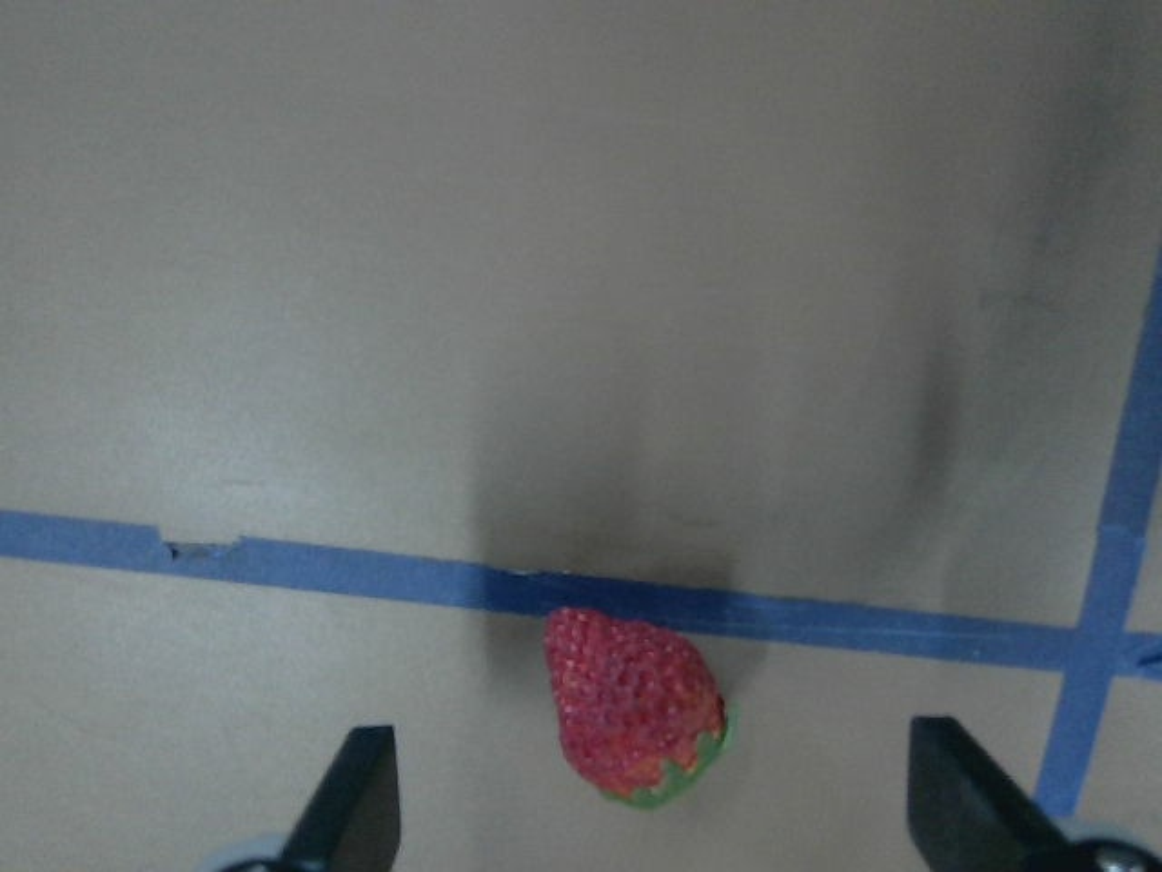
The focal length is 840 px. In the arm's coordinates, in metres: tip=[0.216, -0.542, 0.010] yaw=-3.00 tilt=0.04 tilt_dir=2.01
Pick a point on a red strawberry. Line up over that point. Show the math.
Red strawberry: at (636, 691)
Going straight down, the gripper lands at: (647, 741)
Offset right in the image ≈ -0.003 m
Offset up in the image ≈ 0.015 m
Image right, in the arm's axes = (cos(yaw), sin(yaw)) = (cos(-3.00), sin(-3.00)) = (-0.990, -0.141)
Image up, in the arm's axes = (-sin(yaw), cos(yaw)) = (0.141, -0.990)
Move = offset right · image right + offset up · image up = -0.003 · (-0.990, -0.141) + 0.015 · (0.141, -0.990) = (0.005, -0.014) m
Goal = tip + move = (0.216, -0.542) + (0.005, -0.014) = (0.221, -0.556) m
Length of the move = √(0.005² + (-0.014)²) = 0.015 m
Lined up before the move (within 0.02 m)? 0.015 < 0.02, so yes
